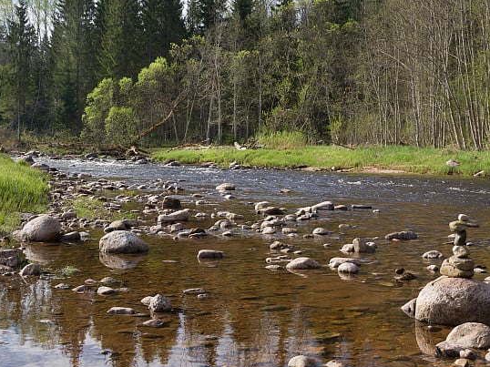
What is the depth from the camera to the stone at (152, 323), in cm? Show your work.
Opposite edges: (141, 323), (164, 323)
Real size across the line of sight: about 20.3 cm
Size in the image = 164 - 141 = 23 px
Focal length: about 530 px
Distance = focal length * real size / size in the image = 530 * 20.3 / 23 = 467.8 cm
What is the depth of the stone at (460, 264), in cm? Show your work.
Opposite edges: (442, 263), (474, 266)
Real size across the line of sight: about 30.7 cm
Size in the image = sqrt((474 - 442)^2 + (266 - 263)^2) = 32 px
Distance = focal length * real size / size in the image = 530 * 30.7 / 32 = 508.5 cm
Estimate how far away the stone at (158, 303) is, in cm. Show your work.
Opposite edges: (148, 305), (172, 306)
Real size across the line of sight: about 22.8 cm
Size in the image = sqrt((172 - 148)^2 + (306 - 305)^2) = 24 px
Distance = focal length * real size / size in the image = 530 * 22.8 / 24 = 503.5 cm
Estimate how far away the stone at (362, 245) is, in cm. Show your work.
Opposite edges: (352, 245), (377, 246)
Real size across the line of sight: about 36.2 cm
Size in the image = sqrt((377 - 352)^2 + (246 - 245)^2) = 25 px
Distance = focal length * real size / size in the image = 530 * 36.2 / 25 = 767.4 cm
